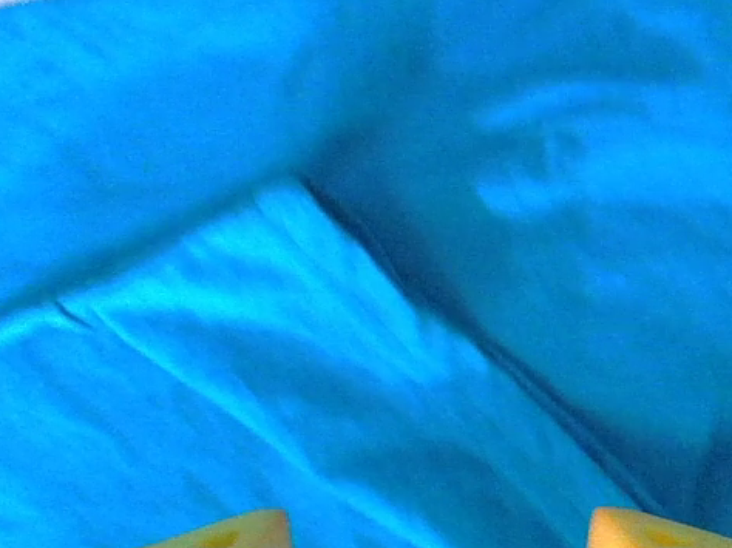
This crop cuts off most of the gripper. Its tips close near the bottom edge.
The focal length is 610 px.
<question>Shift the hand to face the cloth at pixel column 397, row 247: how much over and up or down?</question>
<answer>11 millimeters left and 15 millimeters up</answer>
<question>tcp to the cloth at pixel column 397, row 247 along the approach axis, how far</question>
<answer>91 millimeters</answer>
